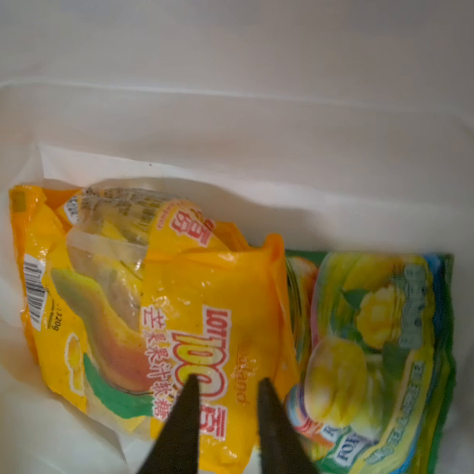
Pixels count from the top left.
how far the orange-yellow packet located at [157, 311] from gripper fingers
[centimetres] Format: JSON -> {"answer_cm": 5.8}
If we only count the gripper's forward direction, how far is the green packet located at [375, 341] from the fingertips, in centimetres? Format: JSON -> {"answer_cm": 3.4}
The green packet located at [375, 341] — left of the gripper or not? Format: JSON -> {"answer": false}
